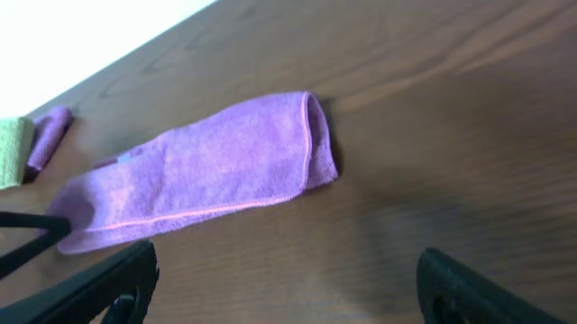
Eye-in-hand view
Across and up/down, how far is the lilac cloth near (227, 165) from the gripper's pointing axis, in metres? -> left 0.050, down 0.035
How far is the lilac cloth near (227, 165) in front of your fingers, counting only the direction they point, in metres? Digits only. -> 0.151
